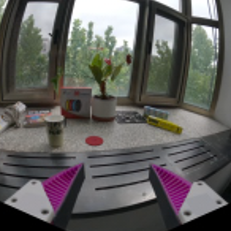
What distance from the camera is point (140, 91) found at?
1297 millimetres

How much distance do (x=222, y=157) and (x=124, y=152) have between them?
0.585 m

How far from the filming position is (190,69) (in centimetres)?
140.0

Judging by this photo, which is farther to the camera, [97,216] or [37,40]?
[37,40]

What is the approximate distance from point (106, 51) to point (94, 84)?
0.328 metres

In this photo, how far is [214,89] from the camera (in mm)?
1219

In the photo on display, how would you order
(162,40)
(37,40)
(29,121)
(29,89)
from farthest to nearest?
(162,40) > (29,89) > (37,40) > (29,121)

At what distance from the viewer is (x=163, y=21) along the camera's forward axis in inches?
45.16

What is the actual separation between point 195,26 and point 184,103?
3.273ft

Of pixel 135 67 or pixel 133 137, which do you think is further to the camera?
pixel 135 67

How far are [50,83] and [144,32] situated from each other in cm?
95.3

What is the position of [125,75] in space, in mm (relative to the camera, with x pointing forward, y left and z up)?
(1300, -99, 390)

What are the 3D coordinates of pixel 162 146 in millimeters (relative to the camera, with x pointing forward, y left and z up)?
(694, -247, -164)

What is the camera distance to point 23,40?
0.859 m

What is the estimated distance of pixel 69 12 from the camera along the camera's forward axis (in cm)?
88.6

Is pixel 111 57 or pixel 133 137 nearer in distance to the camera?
pixel 133 137

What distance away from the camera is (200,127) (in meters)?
0.997

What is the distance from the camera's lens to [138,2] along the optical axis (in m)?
1.032

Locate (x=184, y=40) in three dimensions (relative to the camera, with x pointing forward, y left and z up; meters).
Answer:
(1.237, -0.767, 0.838)

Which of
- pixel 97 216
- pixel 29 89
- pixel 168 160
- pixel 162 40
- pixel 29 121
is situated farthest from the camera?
pixel 162 40

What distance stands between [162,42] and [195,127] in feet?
2.982

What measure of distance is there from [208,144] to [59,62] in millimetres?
1226

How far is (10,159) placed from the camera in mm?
429
